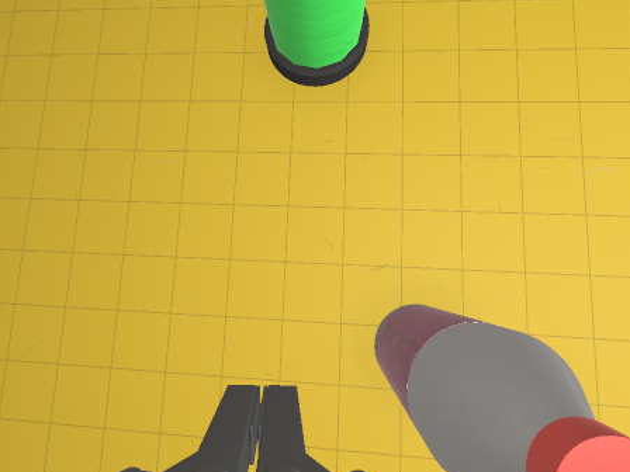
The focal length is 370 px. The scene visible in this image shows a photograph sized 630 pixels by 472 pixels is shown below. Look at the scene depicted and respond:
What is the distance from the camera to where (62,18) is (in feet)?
1.121

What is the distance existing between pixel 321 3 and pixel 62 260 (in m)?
0.294

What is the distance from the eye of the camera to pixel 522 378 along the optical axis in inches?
5.33

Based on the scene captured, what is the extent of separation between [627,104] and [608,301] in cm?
16.0

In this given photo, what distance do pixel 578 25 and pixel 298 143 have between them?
0.841 ft

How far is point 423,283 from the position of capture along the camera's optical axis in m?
0.306

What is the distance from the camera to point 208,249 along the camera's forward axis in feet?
1.028

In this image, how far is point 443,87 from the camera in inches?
12.74

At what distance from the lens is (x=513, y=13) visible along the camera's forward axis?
0.329 metres

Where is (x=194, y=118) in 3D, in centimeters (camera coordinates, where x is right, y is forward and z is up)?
(-10.9, 32.7, 10.6)

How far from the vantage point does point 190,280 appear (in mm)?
311

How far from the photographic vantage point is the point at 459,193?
0.313 meters

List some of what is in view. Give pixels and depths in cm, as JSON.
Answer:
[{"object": "bottle", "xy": [516, 424], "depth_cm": 12.3}]

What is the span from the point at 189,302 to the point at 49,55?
0.276 m

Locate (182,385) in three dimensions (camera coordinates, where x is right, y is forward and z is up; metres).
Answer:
(-0.109, 0.302, -0.122)
